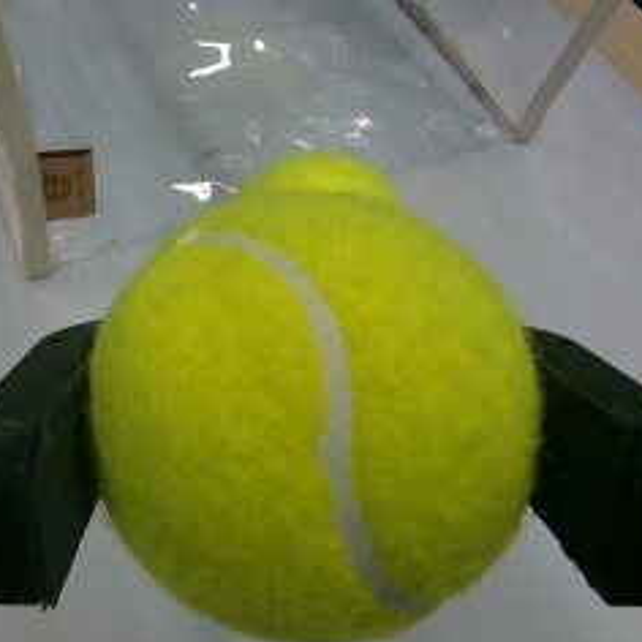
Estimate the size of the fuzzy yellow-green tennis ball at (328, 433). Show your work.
True size ≈ 5.6 cm
Edge pixels: (153, 258), (474, 579)
Size in the image = √((474 - 153)² + (579 - 258)²) = 454 px
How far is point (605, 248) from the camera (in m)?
0.270
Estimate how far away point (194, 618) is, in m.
0.179
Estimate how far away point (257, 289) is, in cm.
6.9
